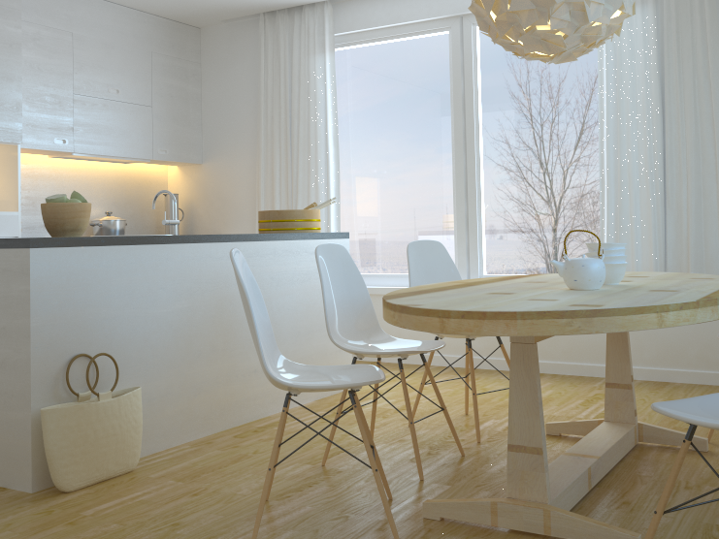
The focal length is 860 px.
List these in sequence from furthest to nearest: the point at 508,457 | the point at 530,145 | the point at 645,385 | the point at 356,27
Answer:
1. the point at 356,27
2. the point at 530,145
3. the point at 645,385
4. the point at 508,457

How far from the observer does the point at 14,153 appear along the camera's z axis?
5279 millimetres

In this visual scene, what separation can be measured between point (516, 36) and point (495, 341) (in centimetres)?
306

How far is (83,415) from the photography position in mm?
3237

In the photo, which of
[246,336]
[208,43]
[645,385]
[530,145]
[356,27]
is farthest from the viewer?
[208,43]

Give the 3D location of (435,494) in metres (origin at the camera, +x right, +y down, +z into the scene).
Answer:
(0.27, 0.80, 3.16)

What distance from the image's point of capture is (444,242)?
6.17 meters

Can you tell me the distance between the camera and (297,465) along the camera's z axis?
11.7 ft

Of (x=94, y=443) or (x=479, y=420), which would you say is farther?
(x=479, y=420)

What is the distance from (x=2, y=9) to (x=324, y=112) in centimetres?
241

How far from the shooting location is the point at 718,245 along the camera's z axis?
5147 mm

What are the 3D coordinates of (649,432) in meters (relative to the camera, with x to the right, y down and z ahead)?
(1.24, 0.70, 3.84)

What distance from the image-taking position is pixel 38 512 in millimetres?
2989

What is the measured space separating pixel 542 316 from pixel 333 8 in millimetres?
4659

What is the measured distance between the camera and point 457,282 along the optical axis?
143 inches

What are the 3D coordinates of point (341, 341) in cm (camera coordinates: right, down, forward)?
(-8, 30, 358)

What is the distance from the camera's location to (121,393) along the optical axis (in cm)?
354

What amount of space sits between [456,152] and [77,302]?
337cm

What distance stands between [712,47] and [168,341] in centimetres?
358

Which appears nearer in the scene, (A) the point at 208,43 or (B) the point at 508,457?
(B) the point at 508,457

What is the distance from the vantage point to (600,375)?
220 inches

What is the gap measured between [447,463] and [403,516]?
676 mm
